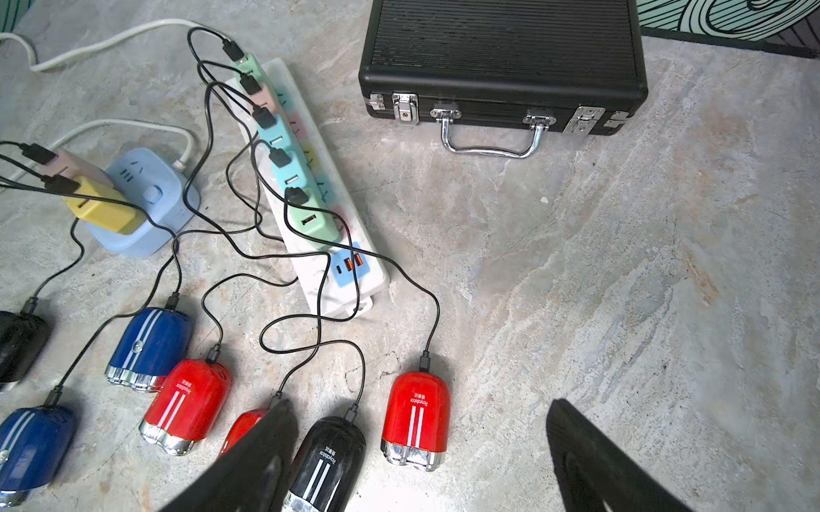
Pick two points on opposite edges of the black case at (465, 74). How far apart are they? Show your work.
Real size: about 29.9 cm
Edges: (358, 74), (645, 74)
Size in pixels = 645 - 358 = 287 px
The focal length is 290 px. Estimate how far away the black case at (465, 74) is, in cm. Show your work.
Depth = focal length * real size / size in pixels = 290 * 29.9 / 287 = 30.2 cm
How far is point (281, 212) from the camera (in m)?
0.302
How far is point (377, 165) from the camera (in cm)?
35.0
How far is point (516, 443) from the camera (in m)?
0.268
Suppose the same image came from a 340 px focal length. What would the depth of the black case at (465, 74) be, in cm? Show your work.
Depth = focal length * real size / size in pixels = 340 * 29.9 / 287 = 35.4 cm
